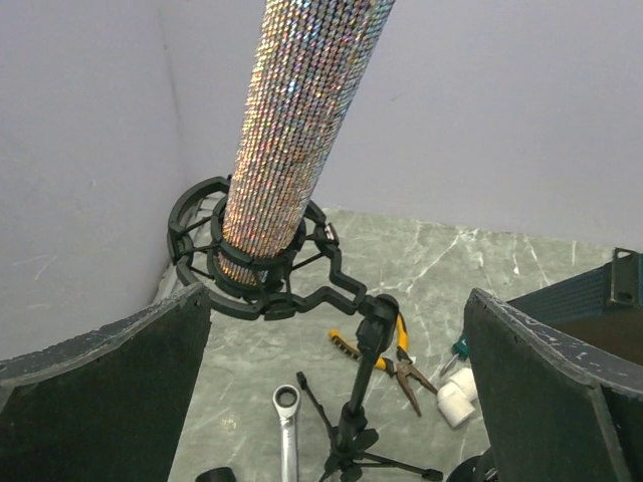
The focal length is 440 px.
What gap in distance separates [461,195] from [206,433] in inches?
20.04

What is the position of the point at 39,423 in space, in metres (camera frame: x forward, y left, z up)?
(0.072, 0.045, -0.029)

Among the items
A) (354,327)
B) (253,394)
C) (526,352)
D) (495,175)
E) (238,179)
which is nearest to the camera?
(526,352)

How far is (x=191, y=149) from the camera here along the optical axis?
71.1 cm

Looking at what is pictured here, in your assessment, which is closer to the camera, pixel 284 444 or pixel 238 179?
pixel 238 179

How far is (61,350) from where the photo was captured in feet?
0.30

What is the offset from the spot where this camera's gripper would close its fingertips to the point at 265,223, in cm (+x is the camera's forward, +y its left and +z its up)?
(6.2, 3.2, 2.7)

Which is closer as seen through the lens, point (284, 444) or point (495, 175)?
point (284, 444)

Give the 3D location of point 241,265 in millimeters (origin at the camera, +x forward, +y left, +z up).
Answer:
(231, 41, -13)

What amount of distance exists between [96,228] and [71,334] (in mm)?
110

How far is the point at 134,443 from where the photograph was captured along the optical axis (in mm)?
101

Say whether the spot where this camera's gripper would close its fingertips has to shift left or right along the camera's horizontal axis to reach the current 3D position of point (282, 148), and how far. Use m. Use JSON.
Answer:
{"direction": "left", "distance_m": 0.020}

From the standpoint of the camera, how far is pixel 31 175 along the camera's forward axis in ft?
1.21

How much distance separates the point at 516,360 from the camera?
0.10 metres

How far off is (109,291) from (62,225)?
0.12 m

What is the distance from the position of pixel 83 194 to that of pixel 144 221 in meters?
0.15

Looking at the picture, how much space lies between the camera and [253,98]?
0.549 ft

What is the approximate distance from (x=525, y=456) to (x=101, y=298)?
1.636ft

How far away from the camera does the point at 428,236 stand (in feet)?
2.36

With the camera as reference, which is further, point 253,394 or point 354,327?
point 354,327

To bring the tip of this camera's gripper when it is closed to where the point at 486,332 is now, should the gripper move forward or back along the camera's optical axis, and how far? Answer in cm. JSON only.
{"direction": "back", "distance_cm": 2.8}

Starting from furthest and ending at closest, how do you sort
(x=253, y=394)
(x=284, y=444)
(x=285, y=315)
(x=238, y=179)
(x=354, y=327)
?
1. (x=354, y=327)
2. (x=253, y=394)
3. (x=284, y=444)
4. (x=285, y=315)
5. (x=238, y=179)

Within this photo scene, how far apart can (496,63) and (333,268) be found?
44.3 cm

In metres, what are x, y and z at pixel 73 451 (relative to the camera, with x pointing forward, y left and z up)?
(0.080, 0.044, -0.038)

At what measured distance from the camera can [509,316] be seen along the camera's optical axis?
108mm

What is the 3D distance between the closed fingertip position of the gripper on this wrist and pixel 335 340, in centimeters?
42.6

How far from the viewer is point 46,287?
40.2 centimetres
